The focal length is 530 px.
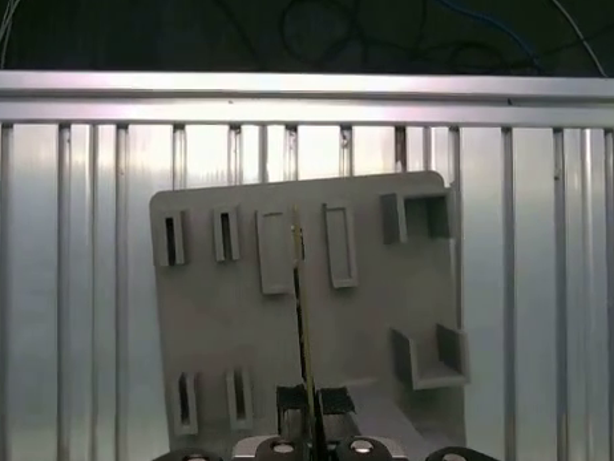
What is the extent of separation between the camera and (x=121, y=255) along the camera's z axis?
1.198 ft

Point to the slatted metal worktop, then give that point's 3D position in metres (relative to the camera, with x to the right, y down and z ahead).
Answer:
(16, 283), at (-0.202, 0.037, 0.356)

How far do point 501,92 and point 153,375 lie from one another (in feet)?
1.060

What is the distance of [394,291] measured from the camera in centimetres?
37.5

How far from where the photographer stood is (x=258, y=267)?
1.197ft

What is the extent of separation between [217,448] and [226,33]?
1.034m

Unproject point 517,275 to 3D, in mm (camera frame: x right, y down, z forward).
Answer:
(154, 33, 393)

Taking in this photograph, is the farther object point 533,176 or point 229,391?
point 533,176

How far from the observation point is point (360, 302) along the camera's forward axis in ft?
1.222

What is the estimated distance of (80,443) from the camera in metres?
0.361

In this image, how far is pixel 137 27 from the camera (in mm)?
1168

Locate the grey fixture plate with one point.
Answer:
[367, 323]

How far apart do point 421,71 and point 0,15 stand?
98.6cm

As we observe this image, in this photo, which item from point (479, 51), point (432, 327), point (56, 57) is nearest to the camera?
point (432, 327)

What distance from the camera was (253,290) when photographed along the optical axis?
364mm

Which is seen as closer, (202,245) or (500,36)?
(202,245)

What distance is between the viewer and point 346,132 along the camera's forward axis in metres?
0.385

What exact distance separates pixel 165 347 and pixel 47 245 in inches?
4.31

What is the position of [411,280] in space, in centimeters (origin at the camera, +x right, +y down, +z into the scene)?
(7.3, 3.5, 37.7)
